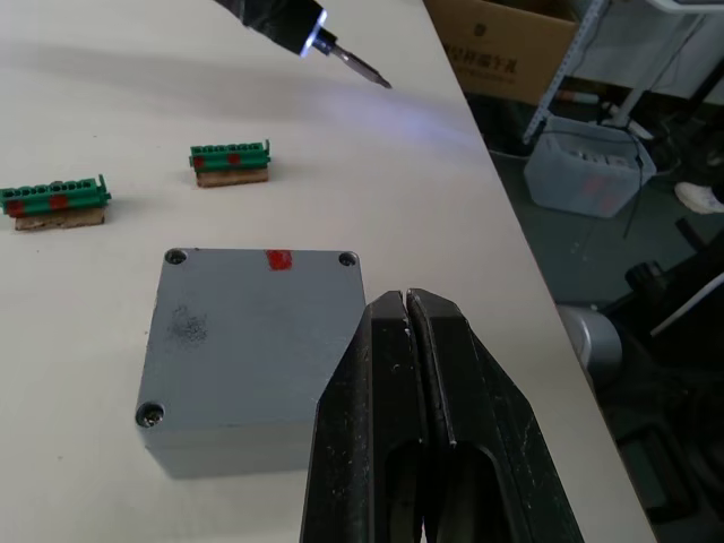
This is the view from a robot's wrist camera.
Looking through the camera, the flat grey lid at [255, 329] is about 15.9 cm away.
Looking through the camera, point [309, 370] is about 15.2 cm away.
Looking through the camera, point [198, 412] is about 13.8 cm away.
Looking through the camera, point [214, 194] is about 27.6 cm away.
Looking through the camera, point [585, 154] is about 134.4 cm away.
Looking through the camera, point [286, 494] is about 17.9 cm away.
